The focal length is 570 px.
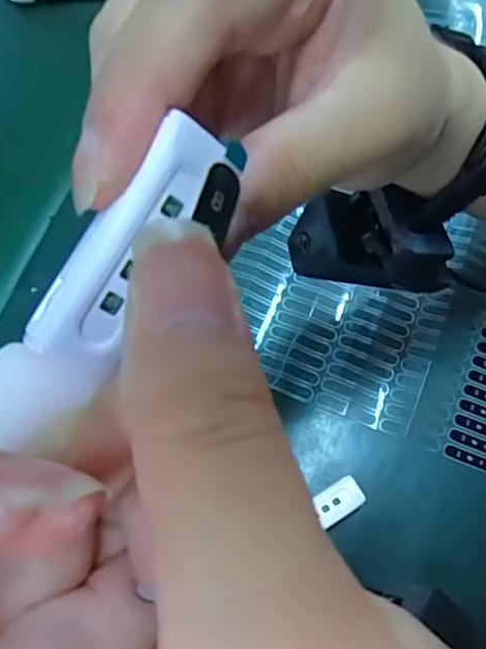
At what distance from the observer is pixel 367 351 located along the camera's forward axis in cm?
30.3

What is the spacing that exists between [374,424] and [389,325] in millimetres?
57

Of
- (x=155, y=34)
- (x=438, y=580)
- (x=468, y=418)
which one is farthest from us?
(x=468, y=418)

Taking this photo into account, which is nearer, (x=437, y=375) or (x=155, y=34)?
(x=155, y=34)

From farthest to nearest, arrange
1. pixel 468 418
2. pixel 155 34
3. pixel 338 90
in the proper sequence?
pixel 468 418
pixel 338 90
pixel 155 34

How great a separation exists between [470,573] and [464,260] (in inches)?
6.76

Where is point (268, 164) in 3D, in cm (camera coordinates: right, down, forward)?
(0.5, -2.9, 10.9)

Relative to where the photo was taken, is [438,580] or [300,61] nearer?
[300,61]

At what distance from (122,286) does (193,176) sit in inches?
0.84

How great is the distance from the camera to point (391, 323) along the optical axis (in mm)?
308

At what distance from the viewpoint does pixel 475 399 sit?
292 millimetres

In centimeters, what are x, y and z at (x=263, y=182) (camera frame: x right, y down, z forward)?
(0.4, -2.6, 10.9)

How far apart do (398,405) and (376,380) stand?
0.70 inches

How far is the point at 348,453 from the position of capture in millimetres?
281

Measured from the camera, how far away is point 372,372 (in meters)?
0.298

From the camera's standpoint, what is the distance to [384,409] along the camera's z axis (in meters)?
0.289

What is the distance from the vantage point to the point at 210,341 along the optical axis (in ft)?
0.221

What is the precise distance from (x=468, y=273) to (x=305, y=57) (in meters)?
0.228

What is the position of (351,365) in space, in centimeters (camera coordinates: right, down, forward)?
(5.9, 2.2, 30.0)

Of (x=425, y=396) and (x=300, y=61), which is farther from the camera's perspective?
(x=425, y=396)

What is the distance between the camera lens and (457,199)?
204 millimetres

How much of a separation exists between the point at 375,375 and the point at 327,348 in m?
0.030

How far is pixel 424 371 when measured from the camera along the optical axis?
0.295m
